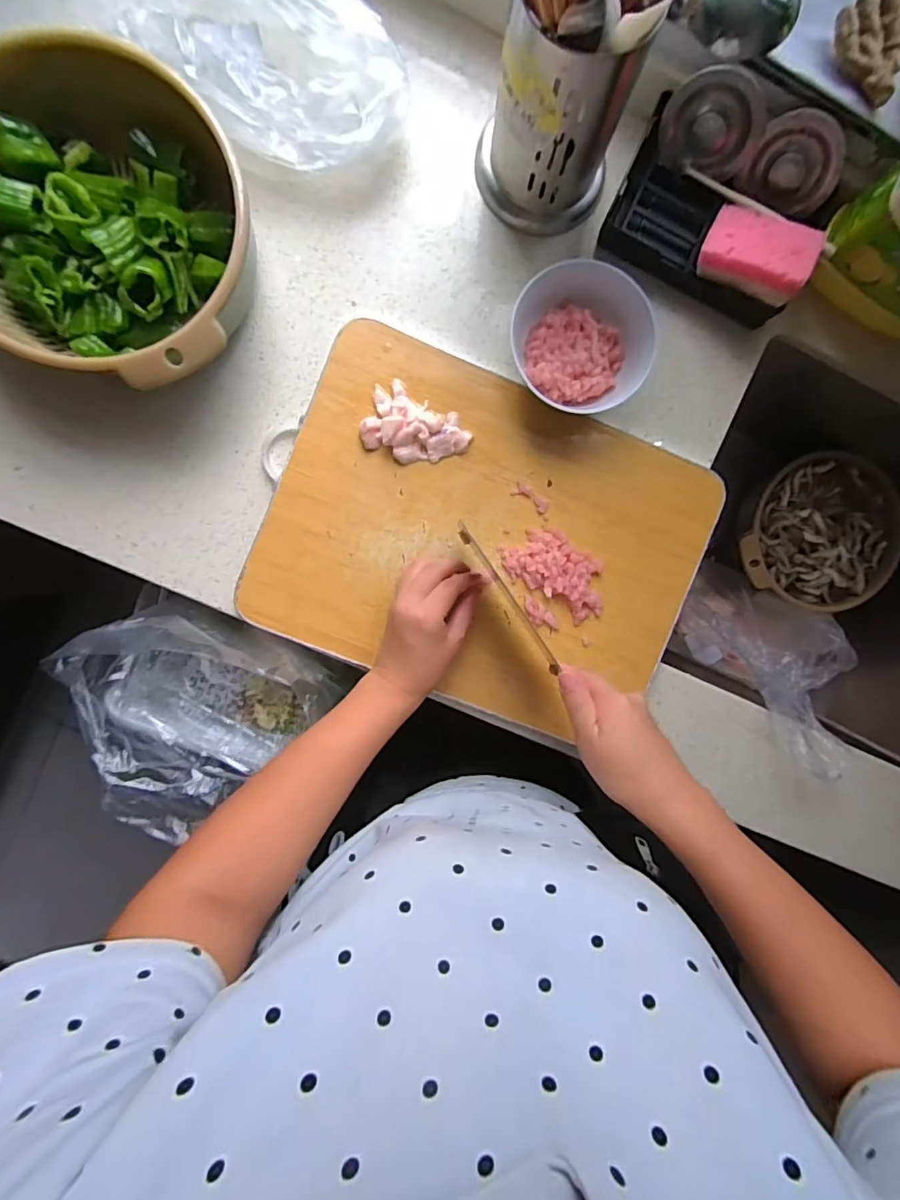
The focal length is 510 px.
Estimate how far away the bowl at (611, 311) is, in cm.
45.2
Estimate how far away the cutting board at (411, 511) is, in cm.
48.3
